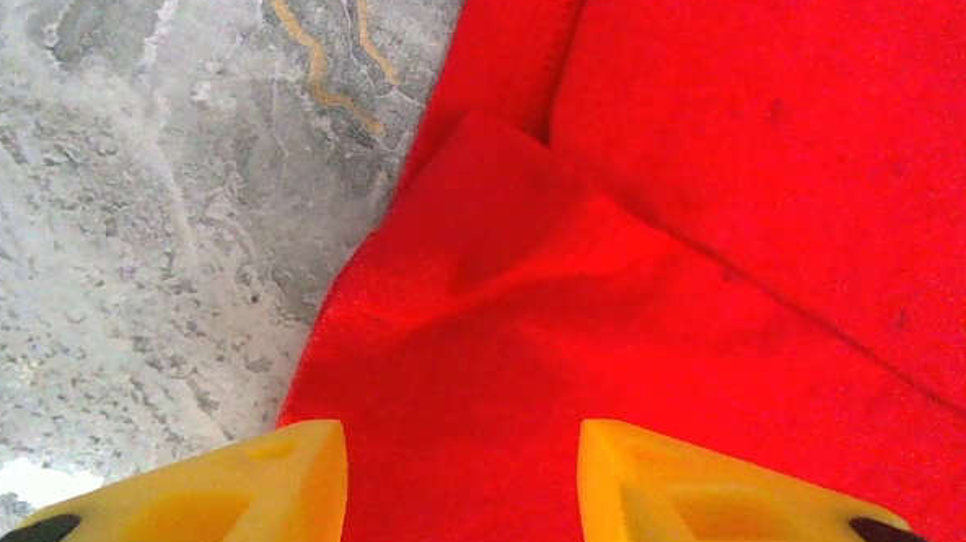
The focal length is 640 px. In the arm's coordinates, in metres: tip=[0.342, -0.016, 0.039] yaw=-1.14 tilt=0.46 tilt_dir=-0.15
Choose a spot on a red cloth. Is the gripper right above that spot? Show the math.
Red cloth: pixel (722, 262)
Going straight down, the gripper lands at: (432, 409)
Offset right in the image: about 0.060 m
Offset up in the image: about 0.023 m
Image right, in the arm's axes = (cos(yaw), sin(yaw)) = (cos(-1.14), sin(-1.14)) = (0.418, -0.909)
Image up, in the arm's axes = (-sin(yaw), cos(yaw)) = (0.909, 0.418)
Move = offset right * image right + offset up * image up = 0.060 * (0.418, -0.909) + 0.023 * (0.909, 0.418) = (0.046, -0.045) m
Target = tip + move = (0.342, -0.016) + (0.046, -0.045) = (0.388, -0.061) m
Length of the move = sqrt(0.046^2 + (-0.045)^2) = 0.064 m
Lined up (within 0.02 m)? 0.064 >= 0.02, so no
